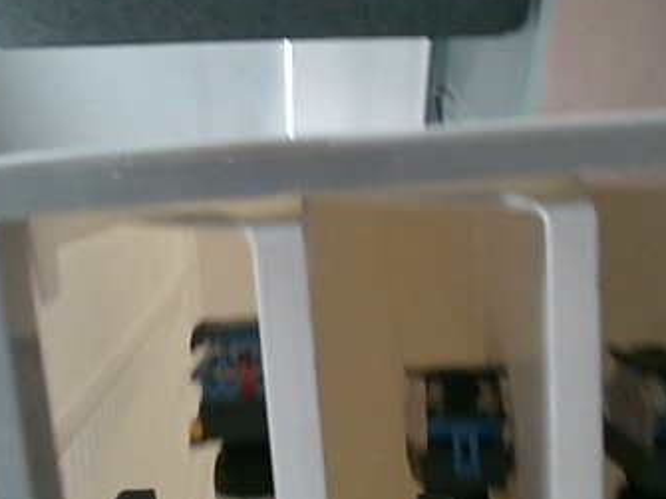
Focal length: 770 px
What distance separates the point at <571, 360> from the camera?
1: 87 mm 2: 184 mm
2
The red-capped button at <454, 460> — depth?
1: 247 mm 2: 61 mm 3: 122 mm
1
Give me the depth of the point at <207, 191>.
1: 68 mm 2: 105 mm 3: 162 mm 4: 44 mm
3
